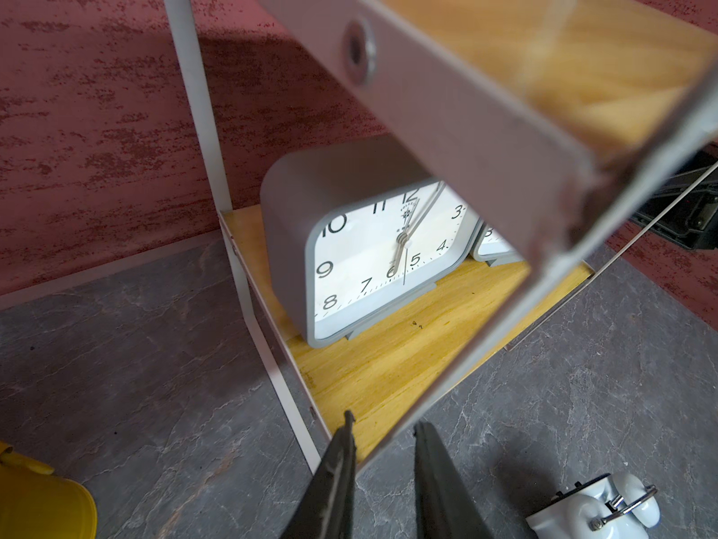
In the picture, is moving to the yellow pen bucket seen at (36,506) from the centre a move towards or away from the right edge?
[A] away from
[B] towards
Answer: [A] away from
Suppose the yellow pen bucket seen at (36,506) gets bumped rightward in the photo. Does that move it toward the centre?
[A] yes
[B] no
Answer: [A] yes
